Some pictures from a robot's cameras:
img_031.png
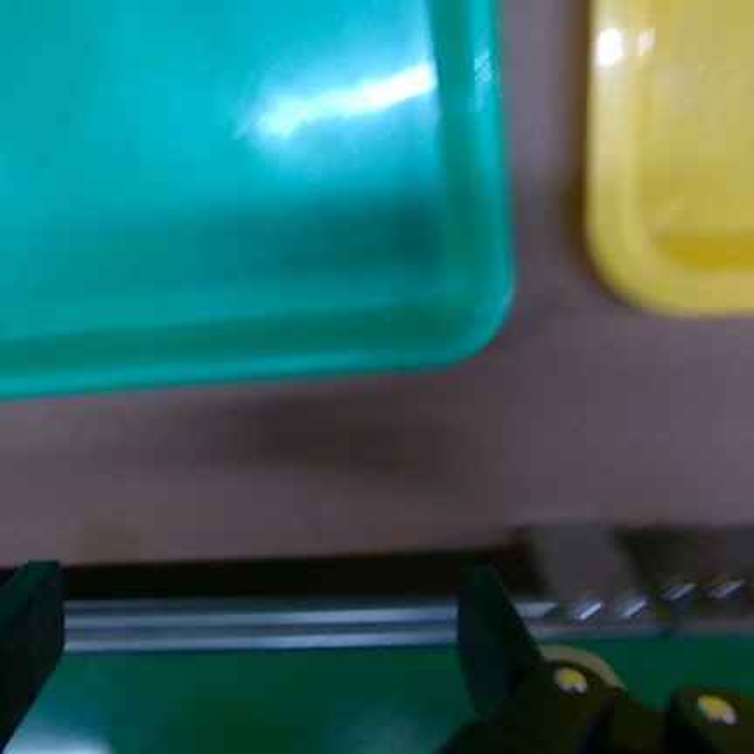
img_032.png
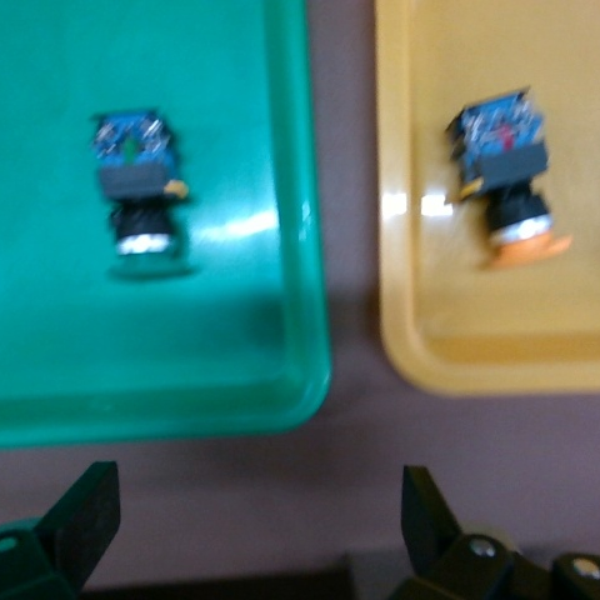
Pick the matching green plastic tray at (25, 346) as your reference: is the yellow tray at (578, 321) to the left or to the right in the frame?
right

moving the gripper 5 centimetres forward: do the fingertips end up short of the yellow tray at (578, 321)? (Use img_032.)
yes

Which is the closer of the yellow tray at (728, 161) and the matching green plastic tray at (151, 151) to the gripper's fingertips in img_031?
the matching green plastic tray

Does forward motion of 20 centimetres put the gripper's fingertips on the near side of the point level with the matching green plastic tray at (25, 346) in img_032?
no

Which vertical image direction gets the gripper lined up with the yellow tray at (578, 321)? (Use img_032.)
up

